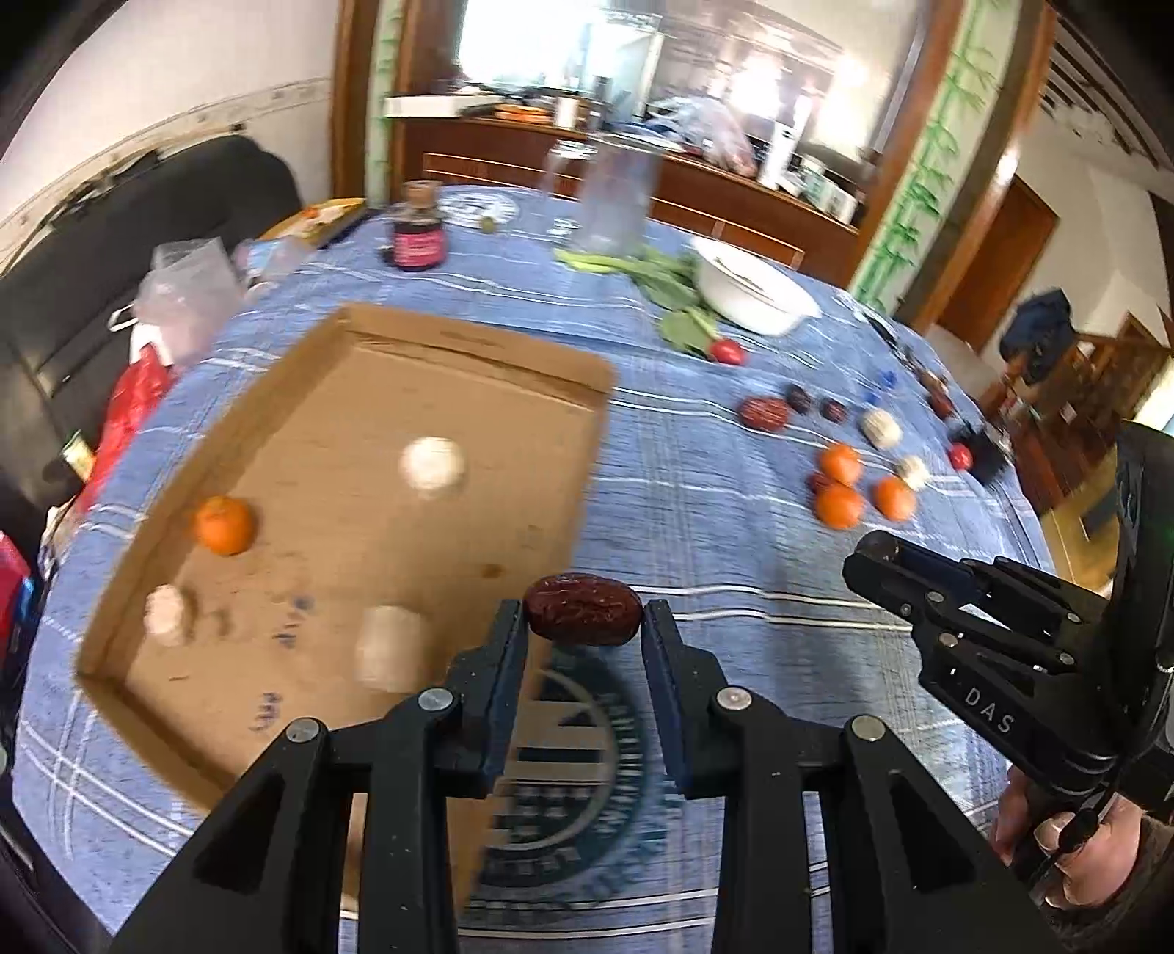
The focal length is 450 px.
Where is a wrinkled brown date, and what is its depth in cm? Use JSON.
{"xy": [569, 607], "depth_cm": 11.5}
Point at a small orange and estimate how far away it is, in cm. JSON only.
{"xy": [226, 525], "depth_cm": 16.9}
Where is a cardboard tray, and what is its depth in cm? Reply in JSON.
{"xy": [312, 442], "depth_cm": 23.7}
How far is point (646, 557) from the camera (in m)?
0.24
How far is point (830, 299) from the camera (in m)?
0.56
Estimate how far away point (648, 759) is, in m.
0.17
